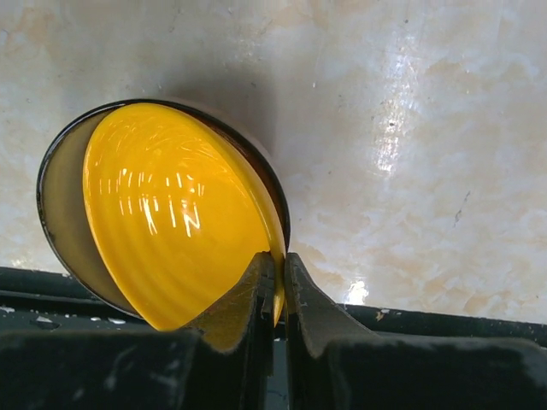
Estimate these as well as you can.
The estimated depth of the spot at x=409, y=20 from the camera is 19.8 cm.
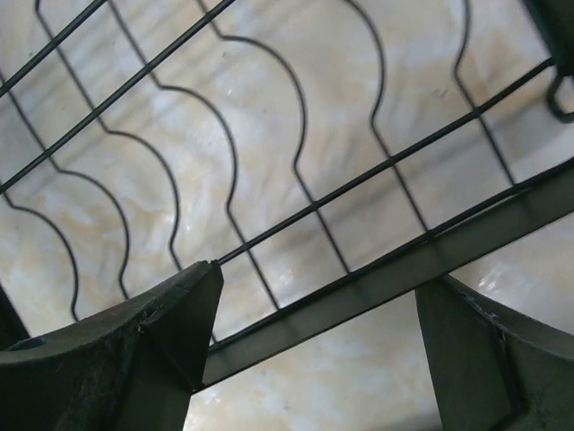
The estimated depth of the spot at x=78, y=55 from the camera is 21.5 cm.
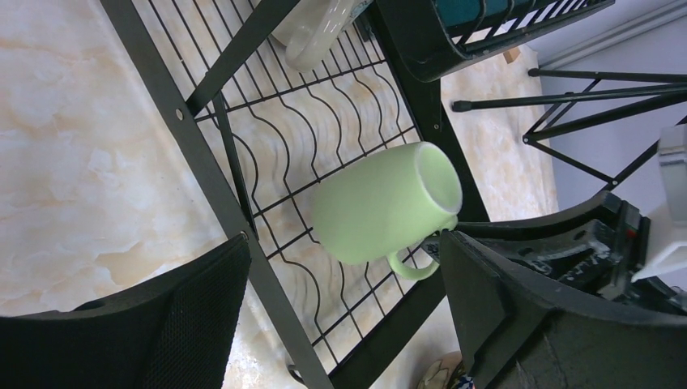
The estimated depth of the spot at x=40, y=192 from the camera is 23.1 cm.
